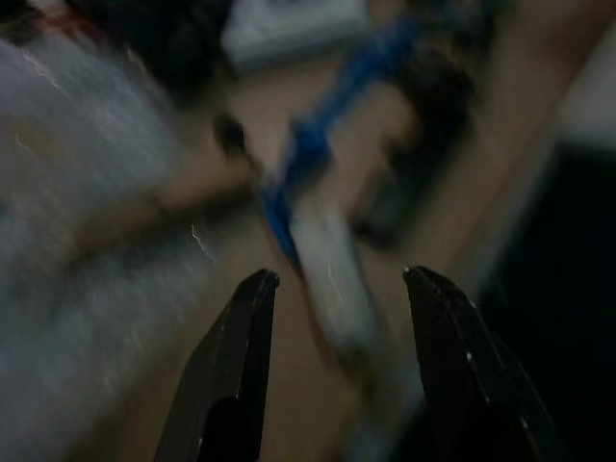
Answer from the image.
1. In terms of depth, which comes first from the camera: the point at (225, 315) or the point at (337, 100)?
The point at (225, 315)
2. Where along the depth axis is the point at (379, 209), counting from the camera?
20.1 centimetres
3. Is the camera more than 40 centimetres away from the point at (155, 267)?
No
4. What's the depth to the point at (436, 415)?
8.2 centimetres
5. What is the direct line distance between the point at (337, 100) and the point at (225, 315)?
17.6 centimetres
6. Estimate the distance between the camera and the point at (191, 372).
7.0 centimetres
